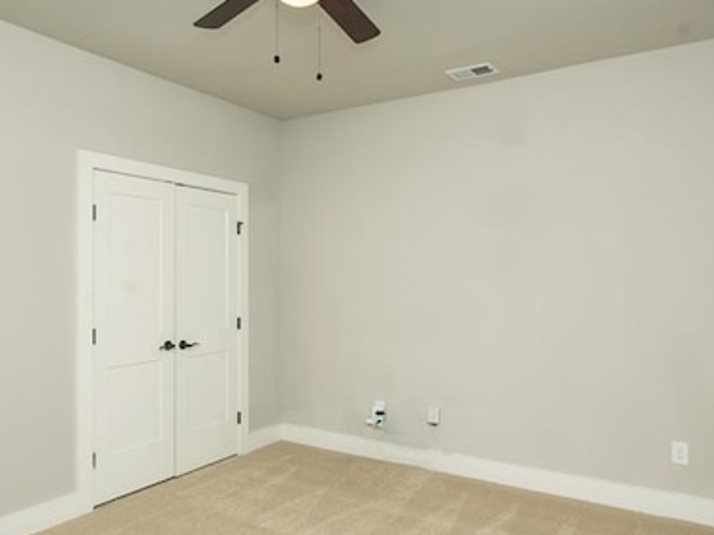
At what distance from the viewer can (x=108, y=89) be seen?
12.3ft

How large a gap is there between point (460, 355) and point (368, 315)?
2.78 feet

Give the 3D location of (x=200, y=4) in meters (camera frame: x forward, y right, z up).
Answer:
(3.00, -0.81, 1.36)

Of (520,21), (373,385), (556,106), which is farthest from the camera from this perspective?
(373,385)

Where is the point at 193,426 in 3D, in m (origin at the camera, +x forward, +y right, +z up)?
(4.33, -1.23, -1.20)

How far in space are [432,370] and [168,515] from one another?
81.2 inches

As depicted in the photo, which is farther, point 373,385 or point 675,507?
point 373,385

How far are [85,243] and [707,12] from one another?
3777mm

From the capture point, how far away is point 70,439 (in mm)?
3530

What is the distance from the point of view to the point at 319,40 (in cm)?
341

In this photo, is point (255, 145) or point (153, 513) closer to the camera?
point (153, 513)

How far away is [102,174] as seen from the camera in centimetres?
372

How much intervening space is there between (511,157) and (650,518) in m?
2.46

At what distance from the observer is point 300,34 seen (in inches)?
131

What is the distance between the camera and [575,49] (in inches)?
140

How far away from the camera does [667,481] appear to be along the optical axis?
3484 mm

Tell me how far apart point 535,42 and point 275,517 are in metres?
3.24

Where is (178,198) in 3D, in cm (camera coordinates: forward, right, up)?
(425, -131, 50)

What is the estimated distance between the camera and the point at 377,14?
307 centimetres

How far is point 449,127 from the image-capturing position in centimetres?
433

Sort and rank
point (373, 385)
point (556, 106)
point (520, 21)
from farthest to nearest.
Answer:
point (373, 385) > point (556, 106) > point (520, 21)

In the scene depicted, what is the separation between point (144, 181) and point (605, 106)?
3.11 meters

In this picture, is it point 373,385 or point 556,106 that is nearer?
point 556,106
